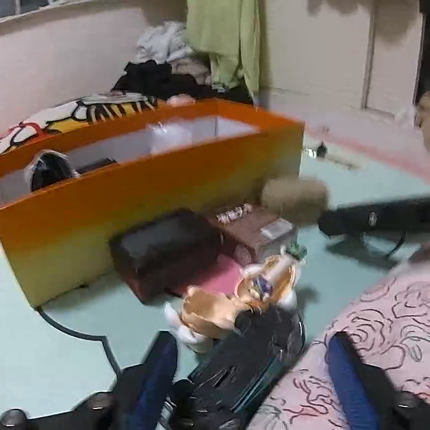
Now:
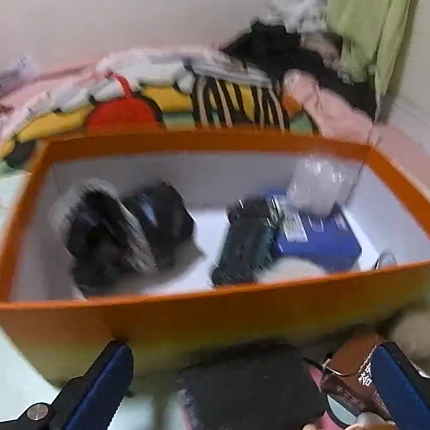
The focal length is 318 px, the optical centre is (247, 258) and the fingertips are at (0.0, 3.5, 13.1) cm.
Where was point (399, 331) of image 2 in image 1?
[264, 192]
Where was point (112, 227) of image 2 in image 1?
[58, 173]
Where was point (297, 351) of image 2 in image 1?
[194, 213]
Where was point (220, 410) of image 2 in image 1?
[149, 245]
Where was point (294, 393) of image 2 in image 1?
[197, 228]
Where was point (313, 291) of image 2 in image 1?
[189, 159]
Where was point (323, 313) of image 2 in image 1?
[203, 182]
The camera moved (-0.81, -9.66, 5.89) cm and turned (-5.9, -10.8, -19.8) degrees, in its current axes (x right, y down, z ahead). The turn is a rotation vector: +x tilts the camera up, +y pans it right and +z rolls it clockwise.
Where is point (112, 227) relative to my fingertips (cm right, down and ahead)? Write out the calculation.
Match in image 1: (58, 173)
Lens distortion: too large to triangulate
Depth by eye ~ 15.1 cm
Right of the camera ~ -6.9 cm
Down from the camera ~ -1.6 cm
From the fingertips = (right, down, depth) - fingertips = (-6.9, -1.6, 15.1) - (0.0, 3.5, 13.1) = (-6.9, -5.1, 2.0) cm
Between the fingers? no
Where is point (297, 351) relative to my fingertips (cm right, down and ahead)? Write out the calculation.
Match in image 1: (194, 213)
Lens distortion: small
Corrected for the turn = (194, 213) rotated by (5.9, 10.8, 19.8) degrees = (277, 175)
Parallax in y = 175 - 351 = -176 px
Pixels from centre = 175 - 258 = -83 px
Depth = (focal length * move down - pixels from centre * move ahead) / parallax = (318 * (-9.66) - (-83) * 5.89) / (-176) = (-3071.88 - (-488.87)) / (-176) = -2583.01 / (-176) = 14.7 cm
Right of the camera ~ 2.4 cm
Down from the camera ~ 4.5 cm
From the fingertips = (right, down, depth) - fingertips = (2.4, 4.5, 14.7) - (0.0, 3.5, 13.1) = (2.4, 1.0, 1.6) cm
Between the fingers? maybe
